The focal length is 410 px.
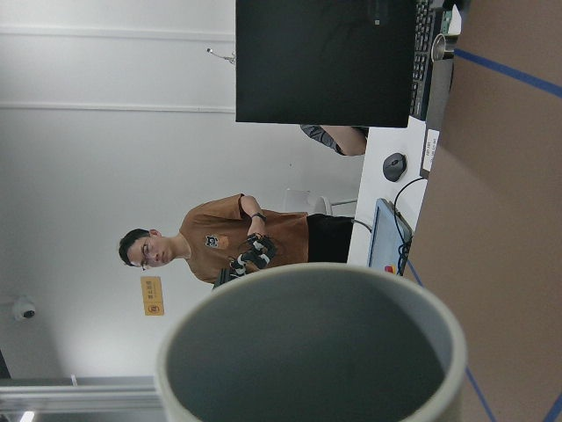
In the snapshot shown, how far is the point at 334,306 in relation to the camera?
15.8cm

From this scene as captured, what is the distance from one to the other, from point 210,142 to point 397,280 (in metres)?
2.586

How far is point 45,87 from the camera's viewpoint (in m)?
2.386

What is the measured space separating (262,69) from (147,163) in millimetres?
2153

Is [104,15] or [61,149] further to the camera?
[61,149]

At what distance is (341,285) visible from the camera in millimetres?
156

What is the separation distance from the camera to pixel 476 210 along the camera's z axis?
58.1cm

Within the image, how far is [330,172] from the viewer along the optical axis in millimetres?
2823

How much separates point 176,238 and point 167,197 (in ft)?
2.498

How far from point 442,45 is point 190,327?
831 mm

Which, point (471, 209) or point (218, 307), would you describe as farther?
point (471, 209)

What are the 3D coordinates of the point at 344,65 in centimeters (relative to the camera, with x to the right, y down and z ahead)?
(10.8, -24.9, 70.2)

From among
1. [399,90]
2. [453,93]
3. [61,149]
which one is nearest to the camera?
[453,93]

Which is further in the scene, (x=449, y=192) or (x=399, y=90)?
(x=399, y=90)

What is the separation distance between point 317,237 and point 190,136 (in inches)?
44.90

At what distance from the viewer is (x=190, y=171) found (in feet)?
8.919

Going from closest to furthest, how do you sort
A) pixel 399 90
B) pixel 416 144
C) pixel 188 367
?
pixel 188 367
pixel 399 90
pixel 416 144

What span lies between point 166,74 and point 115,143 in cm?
56.0

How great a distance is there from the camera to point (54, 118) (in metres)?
2.476

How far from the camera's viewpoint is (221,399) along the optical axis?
0.148 meters

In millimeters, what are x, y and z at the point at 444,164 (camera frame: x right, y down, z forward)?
(269, -74, 672)

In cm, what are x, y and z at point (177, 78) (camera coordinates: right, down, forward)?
(-62.6, -78.6, 243.9)

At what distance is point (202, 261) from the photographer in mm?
2102
